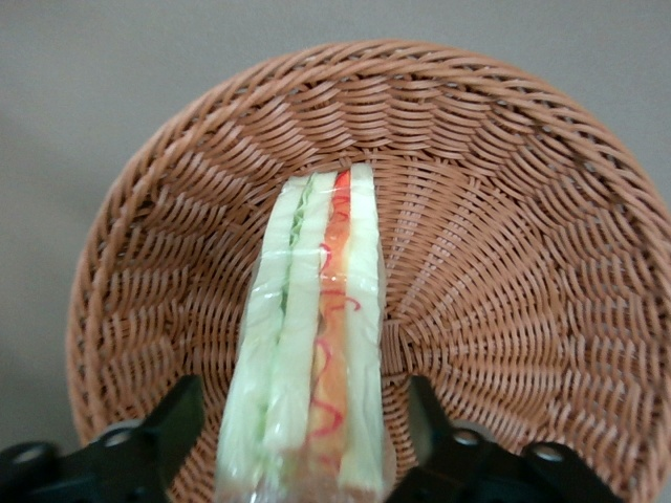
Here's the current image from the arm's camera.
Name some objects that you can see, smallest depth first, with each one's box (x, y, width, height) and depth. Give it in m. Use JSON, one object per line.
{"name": "wrapped sandwich", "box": [216, 165, 178, 337], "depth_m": 0.120}
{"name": "brown wicker basket", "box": [67, 41, 604, 461], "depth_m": 0.223}

